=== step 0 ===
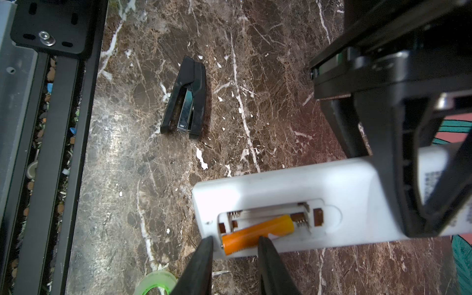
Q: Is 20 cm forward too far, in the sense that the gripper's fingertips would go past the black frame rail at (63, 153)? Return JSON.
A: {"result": true}
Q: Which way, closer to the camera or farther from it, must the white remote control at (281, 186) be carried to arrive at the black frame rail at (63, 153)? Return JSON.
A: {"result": "farther"}
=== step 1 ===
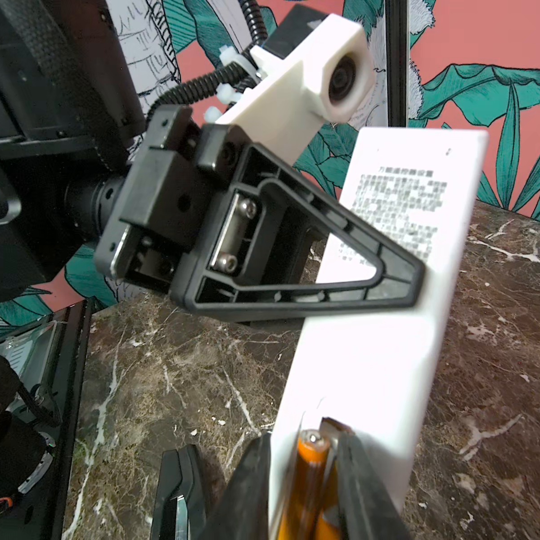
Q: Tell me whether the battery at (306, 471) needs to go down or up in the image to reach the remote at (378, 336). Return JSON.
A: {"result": "up"}
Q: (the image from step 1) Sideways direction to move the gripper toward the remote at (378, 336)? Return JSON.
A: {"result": "right"}
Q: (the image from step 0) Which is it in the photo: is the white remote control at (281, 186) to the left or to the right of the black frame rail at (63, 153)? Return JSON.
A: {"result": "right"}
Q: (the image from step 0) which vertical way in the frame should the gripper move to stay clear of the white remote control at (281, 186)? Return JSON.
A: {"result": "down"}
